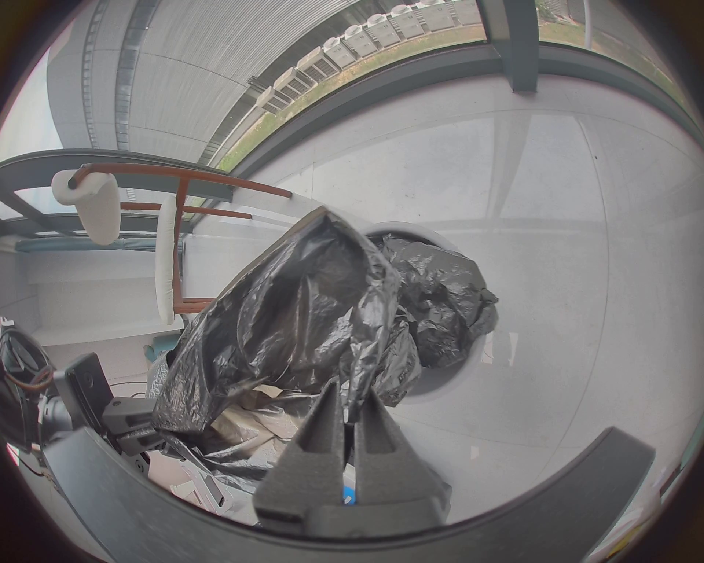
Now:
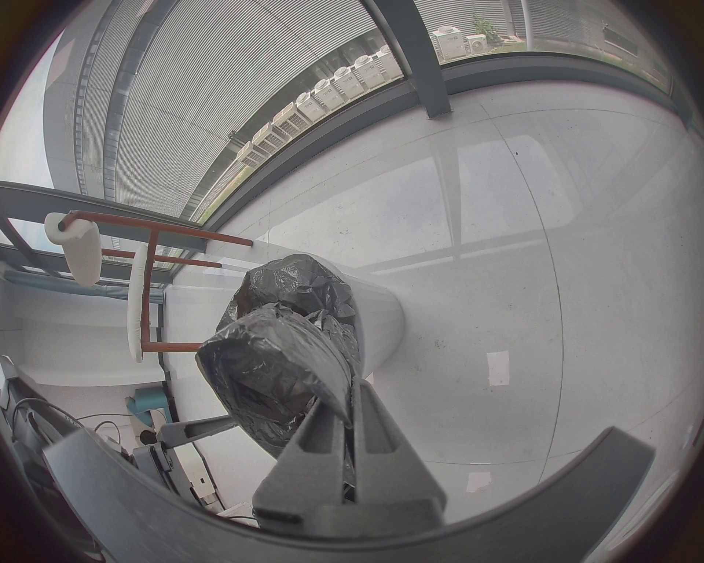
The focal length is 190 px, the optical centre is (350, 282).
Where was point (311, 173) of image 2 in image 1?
[369, 123]
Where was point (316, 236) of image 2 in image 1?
[374, 195]
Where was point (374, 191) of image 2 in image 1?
[448, 156]
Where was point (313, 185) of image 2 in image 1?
[371, 137]
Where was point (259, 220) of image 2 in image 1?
[299, 169]
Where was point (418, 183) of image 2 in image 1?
[497, 159]
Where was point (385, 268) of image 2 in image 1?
[453, 242]
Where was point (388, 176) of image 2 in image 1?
[464, 142]
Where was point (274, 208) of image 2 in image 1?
[320, 158]
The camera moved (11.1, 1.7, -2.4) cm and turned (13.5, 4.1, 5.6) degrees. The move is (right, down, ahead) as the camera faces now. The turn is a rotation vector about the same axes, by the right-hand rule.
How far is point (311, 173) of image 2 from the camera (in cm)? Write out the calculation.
Same point in image 1: (369, 123)
Lens distortion: too large to triangulate
Estimated depth ≈ 58.9 cm
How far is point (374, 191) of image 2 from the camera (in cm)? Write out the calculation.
Same point in image 1: (448, 156)
Lens distortion: too large to triangulate
Estimated depth ≈ 45.7 cm
